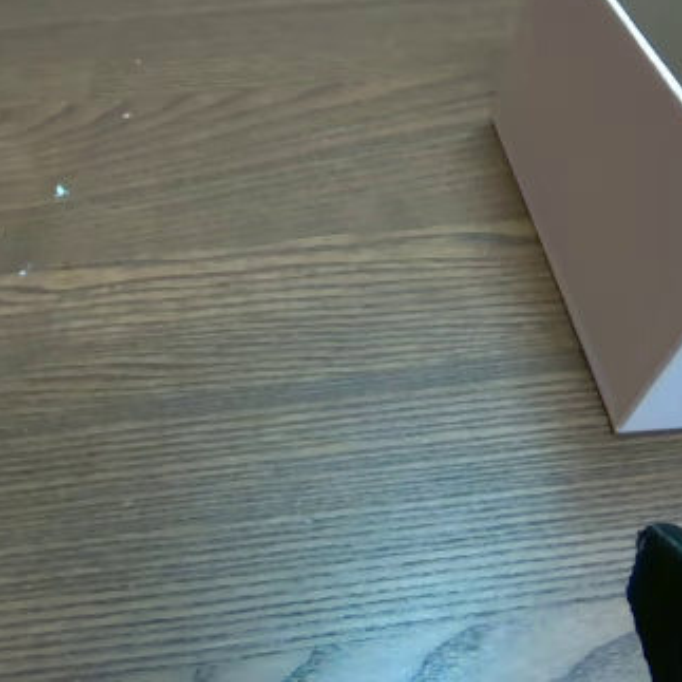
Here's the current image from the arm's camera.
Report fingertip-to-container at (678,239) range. About 16.2 cm
